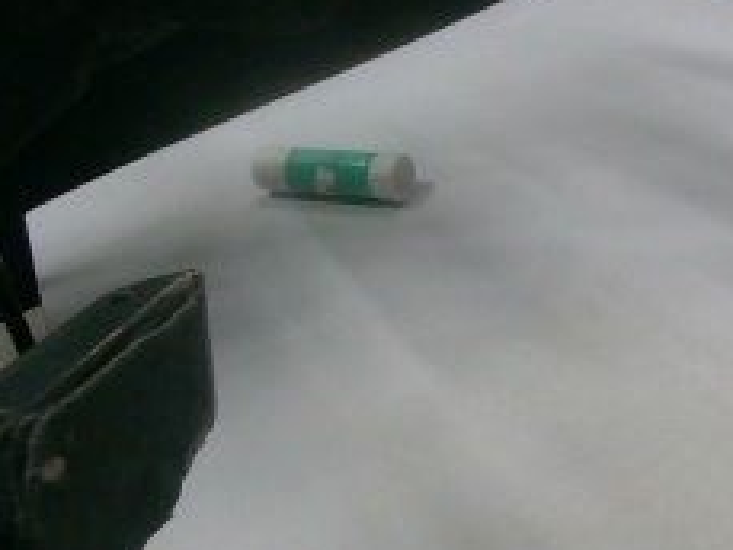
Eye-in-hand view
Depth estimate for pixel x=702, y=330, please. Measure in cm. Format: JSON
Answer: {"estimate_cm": 24.1}
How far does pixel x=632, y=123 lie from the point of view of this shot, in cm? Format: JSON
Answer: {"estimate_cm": 36.6}
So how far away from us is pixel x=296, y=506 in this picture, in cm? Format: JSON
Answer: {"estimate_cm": 24.1}
